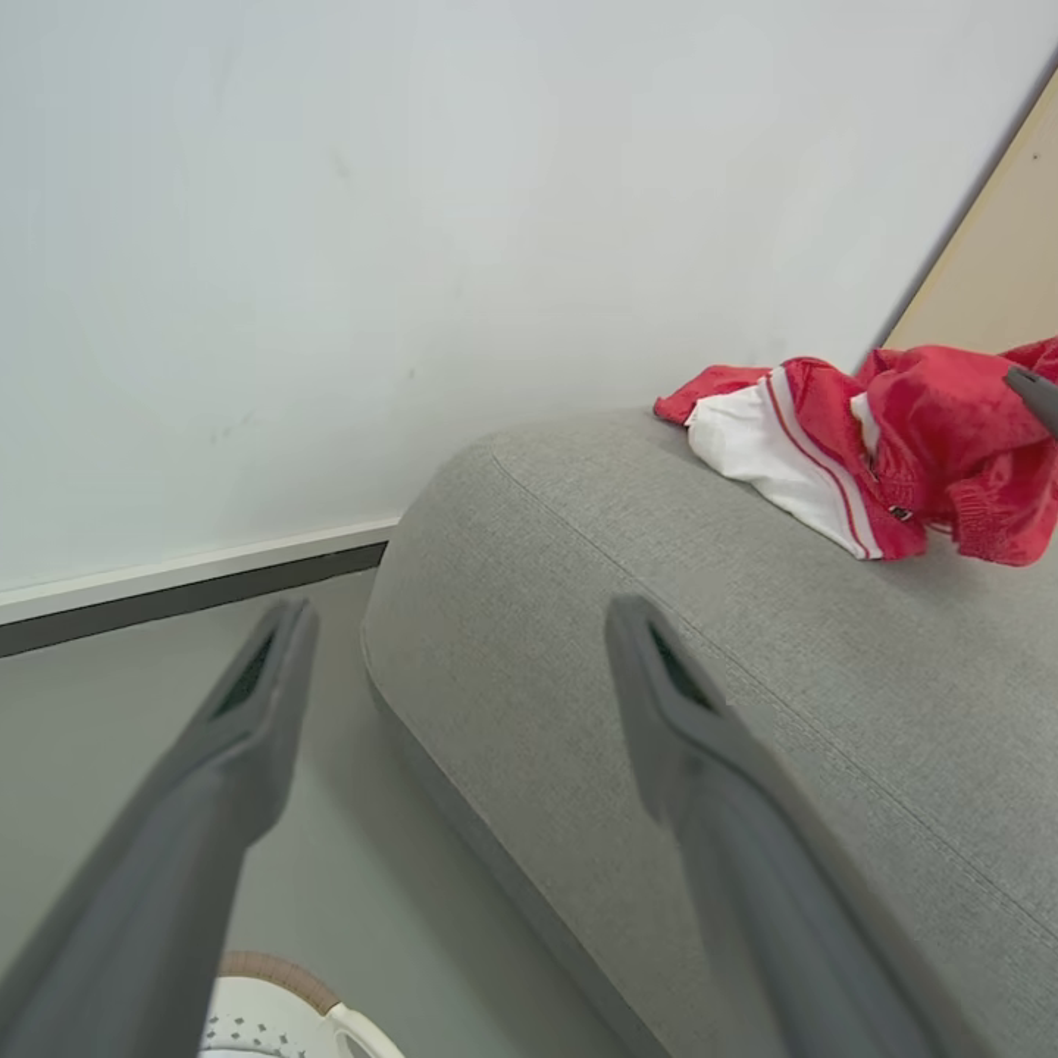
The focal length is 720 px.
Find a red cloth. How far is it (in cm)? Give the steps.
Location: (963, 472)
Opposite edges: (934, 345), (948, 527)
Apparent span = sqrt((948 - 934)^2 + (527 - 345)^2) = 183 px
Physical span ≈ 11.2 cm
Depth = focal length * physical span / apparent span = 720 * 11.2 / 183 = 44.1 cm
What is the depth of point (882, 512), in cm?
46.0
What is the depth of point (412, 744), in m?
0.58
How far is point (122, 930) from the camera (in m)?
0.06
